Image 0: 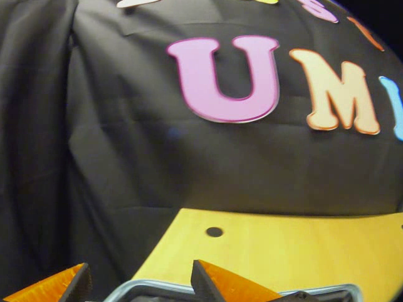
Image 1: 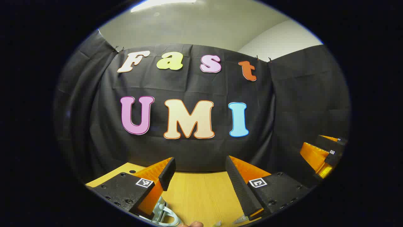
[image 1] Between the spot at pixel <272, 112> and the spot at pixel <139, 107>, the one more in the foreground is the spot at pixel <139, 107>.
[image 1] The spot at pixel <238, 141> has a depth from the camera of twenty-four inches.
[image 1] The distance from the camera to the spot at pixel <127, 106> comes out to twenty inches.
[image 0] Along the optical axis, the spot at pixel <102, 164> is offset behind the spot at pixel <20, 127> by eight inches.
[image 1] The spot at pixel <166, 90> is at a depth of twenty-two inches.
